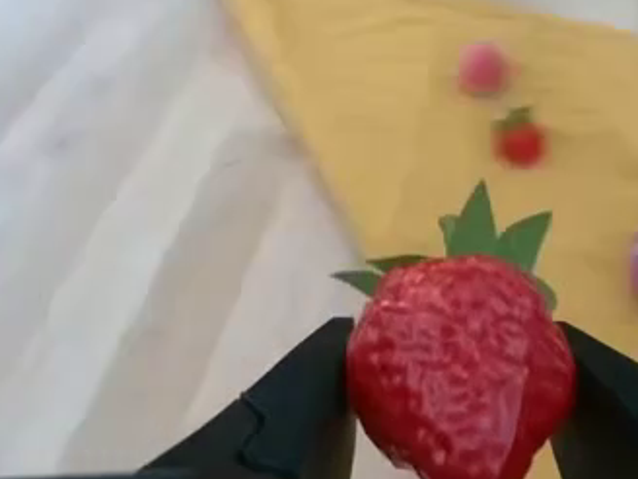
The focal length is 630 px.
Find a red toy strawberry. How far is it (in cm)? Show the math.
Pixel: (460, 363)
Edges: (347, 366), (558, 330)
Size in pixels = sqrt((558 - 347)^2 + (366 - 330)^2) = 214 px
Physical size ≈ 3.0 cm
Depth = focal length * physical size / size in pixels = 630 * 3.0 / 214 = 8.8 cm
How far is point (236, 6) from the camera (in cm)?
45.9
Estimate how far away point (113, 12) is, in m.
0.467
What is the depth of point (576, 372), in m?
0.087
